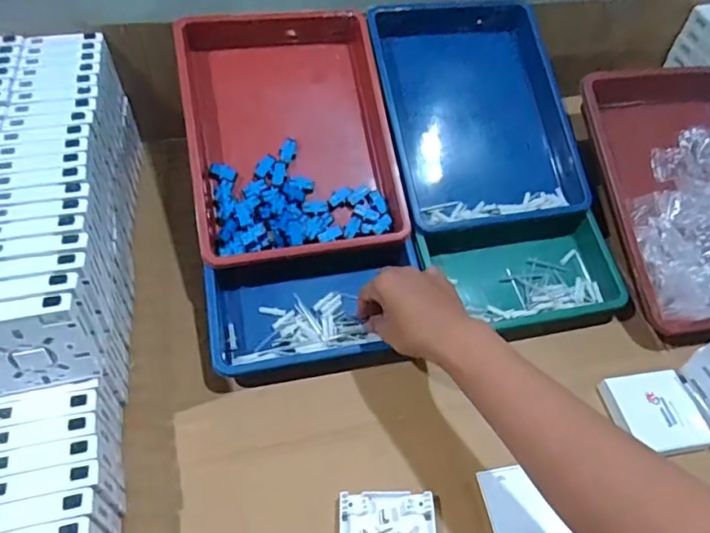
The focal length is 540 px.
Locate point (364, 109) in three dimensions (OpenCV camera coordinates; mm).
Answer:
(12, -197, 683)

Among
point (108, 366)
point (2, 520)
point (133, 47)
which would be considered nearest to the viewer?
point (2, 520)

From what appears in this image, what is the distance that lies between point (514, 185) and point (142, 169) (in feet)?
1.673

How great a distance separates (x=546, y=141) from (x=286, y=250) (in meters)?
0.373

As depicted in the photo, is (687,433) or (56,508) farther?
(687,433)

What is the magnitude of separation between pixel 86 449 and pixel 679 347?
628 mm

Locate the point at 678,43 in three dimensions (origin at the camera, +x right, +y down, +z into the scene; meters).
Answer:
(0.506, -0.348, 0.836)

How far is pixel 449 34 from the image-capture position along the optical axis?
72.2cm

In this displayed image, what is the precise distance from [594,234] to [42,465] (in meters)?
0.621

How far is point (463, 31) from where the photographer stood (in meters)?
0.724

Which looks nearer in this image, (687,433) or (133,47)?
(687,433)

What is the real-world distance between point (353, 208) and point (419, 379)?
22.0 cm

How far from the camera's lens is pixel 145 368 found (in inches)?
22.91

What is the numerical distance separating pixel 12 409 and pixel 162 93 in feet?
1.487

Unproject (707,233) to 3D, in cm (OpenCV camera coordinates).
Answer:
(44.4, -4.1, 67.0)

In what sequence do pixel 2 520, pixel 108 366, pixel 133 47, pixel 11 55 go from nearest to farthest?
pixel 2 520, pixel 108 366, pixel 11 55, pixel 133 47

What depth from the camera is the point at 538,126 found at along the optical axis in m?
0.718

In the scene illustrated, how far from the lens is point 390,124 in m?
0.659

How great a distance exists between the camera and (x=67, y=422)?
1.502 ft

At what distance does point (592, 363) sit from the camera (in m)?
0.660

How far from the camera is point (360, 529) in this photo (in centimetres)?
48.7

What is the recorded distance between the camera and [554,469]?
38.1 cm
